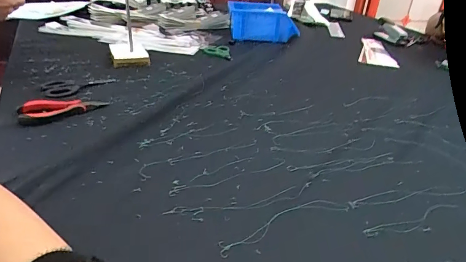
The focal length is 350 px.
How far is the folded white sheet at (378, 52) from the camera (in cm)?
90.8
